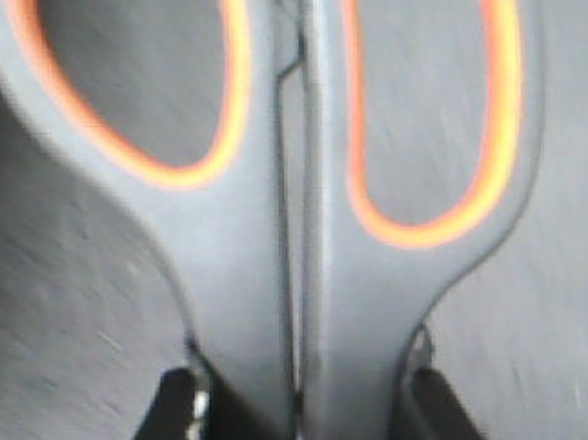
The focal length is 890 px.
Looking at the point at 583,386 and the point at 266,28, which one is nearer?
the point at 266,28

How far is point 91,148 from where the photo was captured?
0.11 metres

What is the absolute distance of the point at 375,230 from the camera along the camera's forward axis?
0.12m

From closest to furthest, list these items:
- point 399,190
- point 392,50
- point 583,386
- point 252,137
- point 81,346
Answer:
point 252,137, point 81,346, point 583,386, point 399,190, point 392,50

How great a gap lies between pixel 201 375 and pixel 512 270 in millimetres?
265

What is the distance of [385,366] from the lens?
0.381 ft

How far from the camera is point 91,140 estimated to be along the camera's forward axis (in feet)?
0.37

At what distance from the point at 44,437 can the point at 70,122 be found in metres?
0.21

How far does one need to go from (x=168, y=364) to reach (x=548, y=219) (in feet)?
0.55

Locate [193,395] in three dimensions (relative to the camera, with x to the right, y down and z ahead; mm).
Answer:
(-12, 21, 106)

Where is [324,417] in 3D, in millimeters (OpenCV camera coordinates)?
(4, 25, 114)

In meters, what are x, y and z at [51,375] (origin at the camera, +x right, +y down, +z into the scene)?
(-0.084, 0.054, 0.310)

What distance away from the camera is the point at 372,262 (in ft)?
0.38

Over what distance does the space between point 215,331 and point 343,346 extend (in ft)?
0.05

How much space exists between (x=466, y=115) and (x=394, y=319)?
0.925 ft

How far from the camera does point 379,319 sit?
0.12 metres

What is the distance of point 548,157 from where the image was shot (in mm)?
382

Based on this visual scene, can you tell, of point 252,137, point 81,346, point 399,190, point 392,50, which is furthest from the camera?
point 392,50

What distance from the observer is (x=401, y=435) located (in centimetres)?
10.0

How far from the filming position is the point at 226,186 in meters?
0.11

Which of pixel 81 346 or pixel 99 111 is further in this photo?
pixel 99 111

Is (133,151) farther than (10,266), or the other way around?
(10,266)

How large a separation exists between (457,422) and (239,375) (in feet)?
0.09
